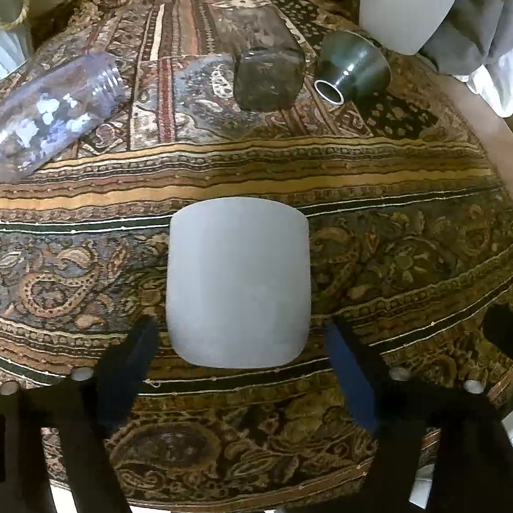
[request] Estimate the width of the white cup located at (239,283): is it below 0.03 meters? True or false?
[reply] False
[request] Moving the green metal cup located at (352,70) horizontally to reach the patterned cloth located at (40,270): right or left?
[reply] Left
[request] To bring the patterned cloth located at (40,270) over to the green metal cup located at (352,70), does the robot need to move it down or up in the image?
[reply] Up
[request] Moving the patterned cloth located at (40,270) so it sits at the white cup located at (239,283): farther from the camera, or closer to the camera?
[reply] Closer
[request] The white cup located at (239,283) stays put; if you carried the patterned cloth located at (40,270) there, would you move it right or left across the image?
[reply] Right
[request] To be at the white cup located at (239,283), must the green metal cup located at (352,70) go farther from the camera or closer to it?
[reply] Closer
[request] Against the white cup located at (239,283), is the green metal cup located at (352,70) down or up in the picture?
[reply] Up
